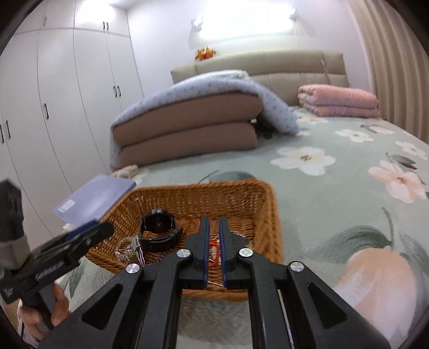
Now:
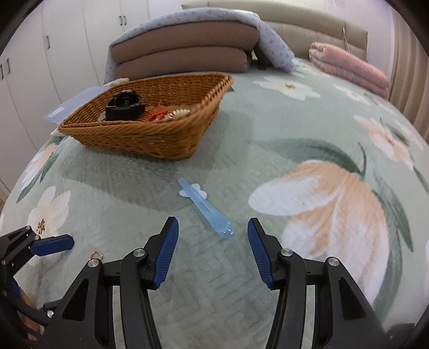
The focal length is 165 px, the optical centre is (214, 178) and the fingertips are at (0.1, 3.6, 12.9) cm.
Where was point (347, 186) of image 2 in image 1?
[383, 264]
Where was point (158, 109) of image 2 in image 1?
[195, 226]
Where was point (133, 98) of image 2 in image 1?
[165, 218]
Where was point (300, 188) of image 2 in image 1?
[350, 288]
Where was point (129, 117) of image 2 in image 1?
[168, 246]
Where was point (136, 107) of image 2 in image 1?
[176, 235]
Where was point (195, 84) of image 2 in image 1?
[230, 196]
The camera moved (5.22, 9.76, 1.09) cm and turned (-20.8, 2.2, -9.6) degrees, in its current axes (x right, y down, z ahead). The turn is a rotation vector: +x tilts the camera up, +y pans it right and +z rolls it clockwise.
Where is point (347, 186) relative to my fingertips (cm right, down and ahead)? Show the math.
Match in image 1: (383, 264)
Lens distortion: too large to triangulate
Depth by eye ≈ 14.5 cm
Right of the camera ≈ 15.6 cm
Down from the camera ≈ 0.9 cm
Offset = (right, down, depth) − fingertips = (15.6, 0.9, 14.5) − (0.1, 3.6, 12.9) = (15.5, -2.7, 1.6) cm
Would closing now pinch that exact spot? no
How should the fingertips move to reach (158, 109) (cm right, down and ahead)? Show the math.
Match in image 1: (195, 226)
Lens distortion: too large to triangulate
Depth by eye ≈ 26.9 cm
Right of the camera ≈ -10.1 cm
Down from the camera ≈ -12.5 cm
Offset = (right, down, depth) − fingertips = (-10.1, -12.5, 26.9) − (0.1, 3.6, 12.9) = (-10.2, -16.1, 14.0) cm
Would closing now pinch that exact spot? no
